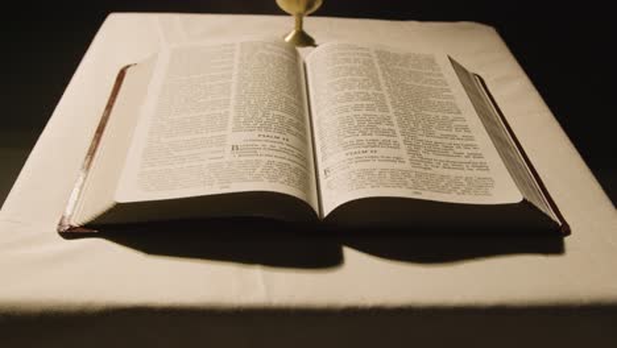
Prompt: Next, the distance between the bible page at (x=398, y=129) and the open bible at (x=307, y=143). Answer in inches. No need to be exact. Just the number.
Response: 3

Prompt: Next, the distance between point (x=495, y=239) and point (x=446, y=266). Answer in inches. No need to be exact. Just the number.
Response: 2

Prompt: Next, the distance between point (x=160, y=63) and point (x=440, y=228). Answer in inches. No need to be exact. Just the number.
Response: 11

Prompt: Tell me whether point (x=160, y=63) is closer to the camera than point (x=495, y=239).
Response: Nope.

Prompt: Compute the depth of the open bible at (x=307, y=143) in camera coordinates. Answer in inches. No need to be exact. Just the number.
Response: 25

Prompt: Please verify whether the lens is less than 60 inches from the bible page at (x=398, y=129).
Response: Yep.

